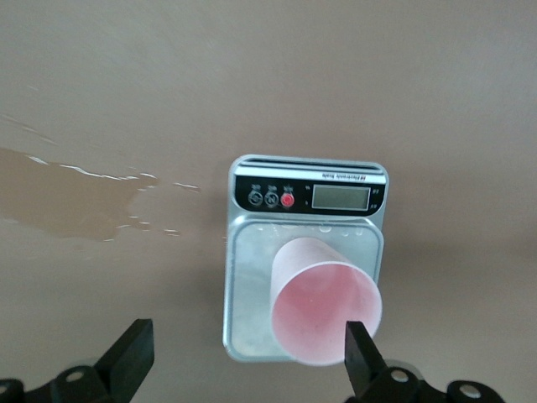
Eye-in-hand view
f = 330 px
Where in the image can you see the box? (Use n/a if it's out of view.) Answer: n/a
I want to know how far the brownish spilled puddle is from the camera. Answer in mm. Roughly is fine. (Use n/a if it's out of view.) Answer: 298 millimetres
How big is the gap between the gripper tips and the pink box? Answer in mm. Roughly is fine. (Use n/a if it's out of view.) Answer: n/a
